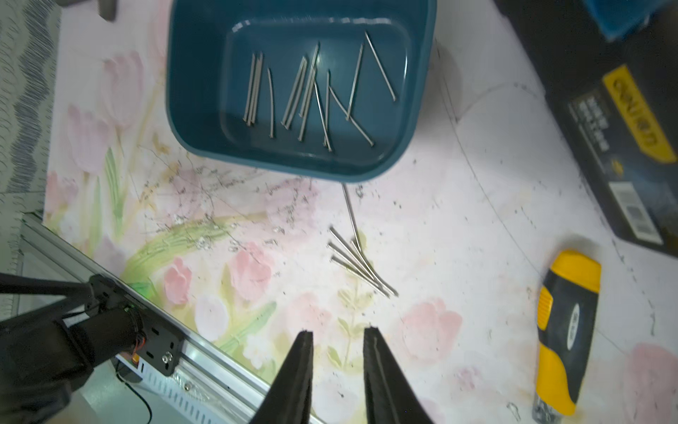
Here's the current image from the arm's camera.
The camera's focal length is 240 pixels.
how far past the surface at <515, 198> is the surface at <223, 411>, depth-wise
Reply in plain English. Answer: The depth gap between the surface at <515, 198> and the farther surface at <223, 411> is 12.4 cm.
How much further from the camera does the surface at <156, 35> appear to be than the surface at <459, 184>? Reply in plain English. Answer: Along the optical axis, the surface at <156, 35> is offset behind the surface at <459, 184> by 8.9 cm.
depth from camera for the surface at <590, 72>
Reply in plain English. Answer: From the lens, the surface at <590, 72> is about 14.6 cm away.
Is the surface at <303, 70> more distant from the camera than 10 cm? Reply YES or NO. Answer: YES
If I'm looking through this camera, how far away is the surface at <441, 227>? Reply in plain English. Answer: The camera depth at the surface at <441, 227> is 23.7 cm.
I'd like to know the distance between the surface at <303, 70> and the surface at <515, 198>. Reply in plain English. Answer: Straight-line distance, the surface at <303, 70> to the surface at <515, 198>: 24.2 cm.
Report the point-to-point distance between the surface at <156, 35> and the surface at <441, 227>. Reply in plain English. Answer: Taking depth into account, the surface at <156, 35> and the surface at <441, 227> are 42.5 cm apart.
